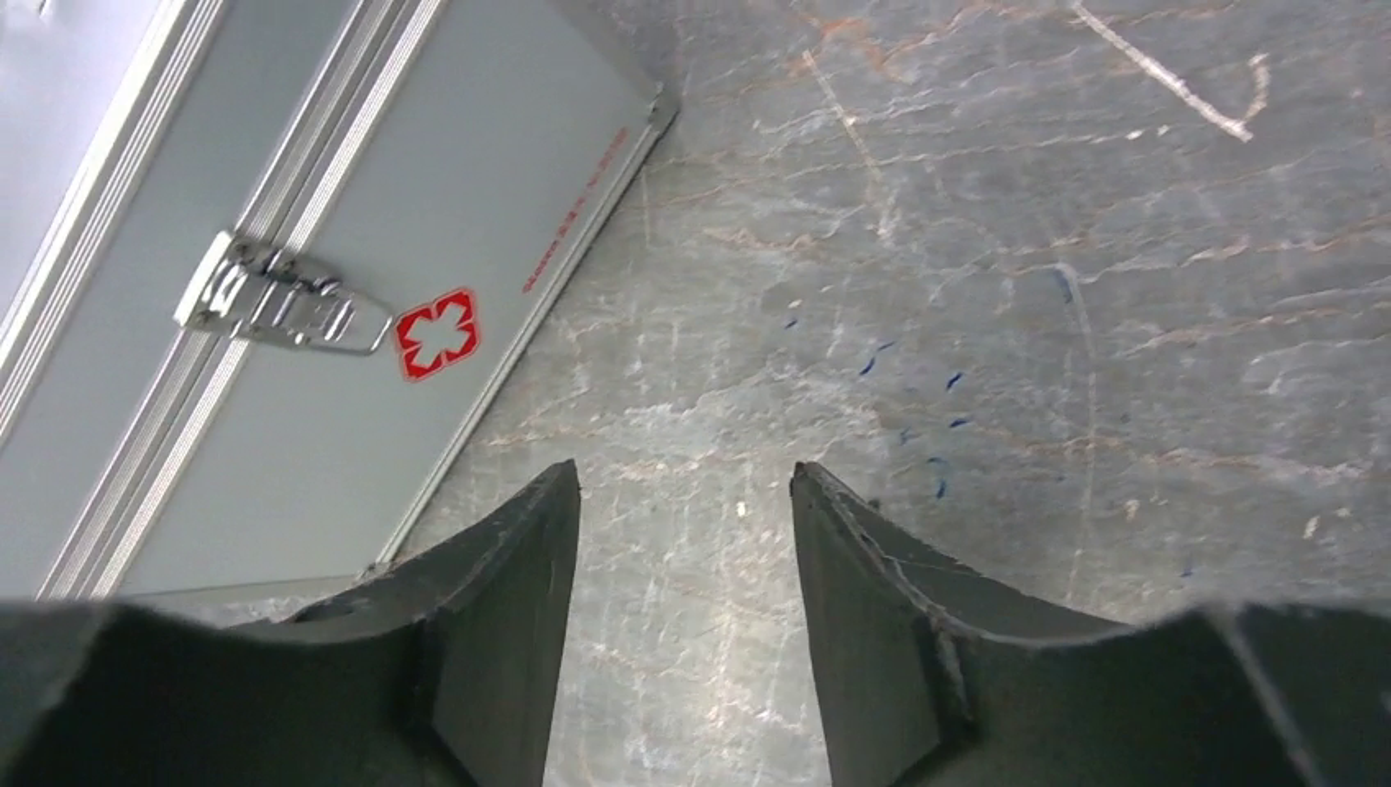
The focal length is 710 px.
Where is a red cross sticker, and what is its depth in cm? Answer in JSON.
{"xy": [437, 328], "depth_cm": 25.8}
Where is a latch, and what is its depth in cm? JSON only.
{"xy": [268, 295], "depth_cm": 19.6}
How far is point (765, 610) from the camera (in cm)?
24.1
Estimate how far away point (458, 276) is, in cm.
25.0
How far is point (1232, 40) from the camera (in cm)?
20.4
